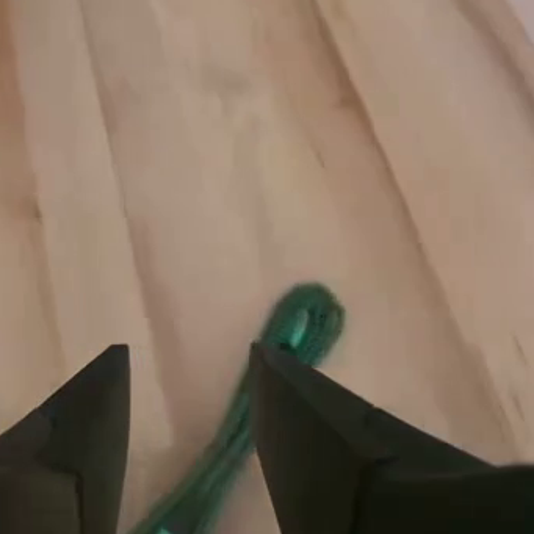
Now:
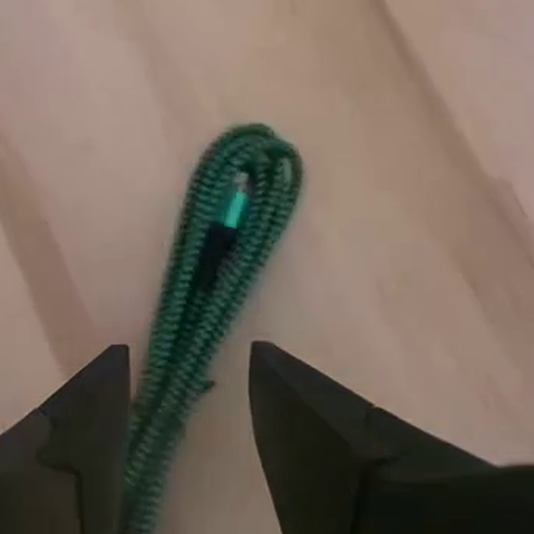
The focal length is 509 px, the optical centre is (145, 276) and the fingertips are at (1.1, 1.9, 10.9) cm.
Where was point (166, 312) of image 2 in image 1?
[241, 400]
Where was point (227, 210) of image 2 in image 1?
[293, 333]
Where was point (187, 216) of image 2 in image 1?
[266, 337]
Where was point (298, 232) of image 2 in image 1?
[335, 359]
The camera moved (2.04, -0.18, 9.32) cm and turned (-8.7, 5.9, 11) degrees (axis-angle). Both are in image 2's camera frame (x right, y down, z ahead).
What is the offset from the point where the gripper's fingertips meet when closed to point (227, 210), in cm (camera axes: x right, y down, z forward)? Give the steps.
Match in image 1: (293, 333)
Lens distortion: small
Without the rotation = (293, 333) rotated by (8.7, -5.9, -11) degrees = (238, 232)
Disparity in y = 232 - 210 = 22 px
Pixels from centre = 232 - 276 = -44 px
Depth = (focal length · move down - pixels from centre · move ahead) / disparity = (509 · (-0.18) - (-44) · 9.32) / 22 = (-91.62 - (-410.08)) / 22 = 318.46 / 22 = 14.5 cm
Right of the camera = (x - centre x) · depth / focal length = (227 - 145) · 14.5 / 509 = 2.3 cm
Down from the camera = (y - centre y) · depth / focal length = (210 - 276) · 14.5 / 509 = -1.9 cm
From the fingertips = (right, down, depth) - fingertips = (2.3, -1.9, 14.5) - (1.1, 1.9, 10.9) = (1.2, -3.8, 3.6) cm
Would the fingertips close on that exact spot? no
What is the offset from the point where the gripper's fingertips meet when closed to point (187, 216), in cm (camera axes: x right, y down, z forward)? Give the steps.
Match in image 1: (266, 337)
Lens distortion: small
Without the rotation = (266, 337) rotated by (8.7, -5.9, -11) degrees = (213, 241)
Disparity in x = 213 - 187 = 26 px
Pixels from centre = 213 - 145 = 68 px
Depth = (focal length · move right - pixels from centre · move ahead) / disparity = (509 · 2.04 - 68 · 9.32) / 26 = (1038.36 - 633.76) / 26 = 404.6 / 26 = 15.6 cm
Right of the camera = (x - centre x) · depth / focal length = (187 - 145) · 15.6 / 509 = 1.3 cm
Down from the camera = (y - centre y) · depth / focal length = (216 - 276) · 15.6 / 509 = -1.8 cm
From the fingertips = (right, down, depth) - fingertips = (1.3, -1.8, 15.6) - (1.1, 1.9, 10.9) = (0.2, -3.7, 4.7) cm
Would the fingertips close on that exact spot? no
